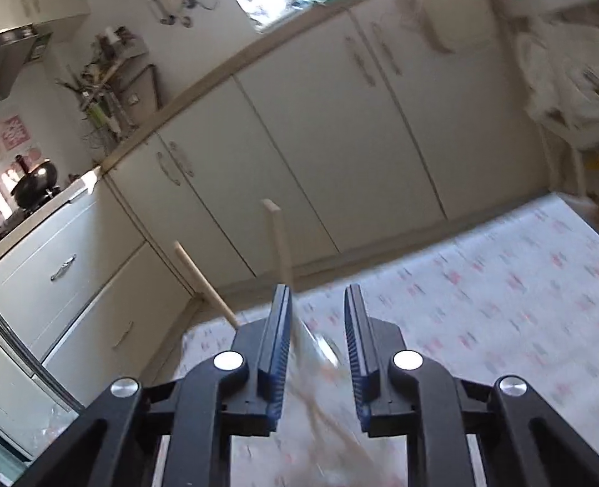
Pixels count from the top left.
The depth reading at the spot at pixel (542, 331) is 20.4 cm.
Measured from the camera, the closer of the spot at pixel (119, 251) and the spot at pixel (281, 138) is the spot at pixel (281, 138).
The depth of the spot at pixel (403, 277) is 34.7 cm.
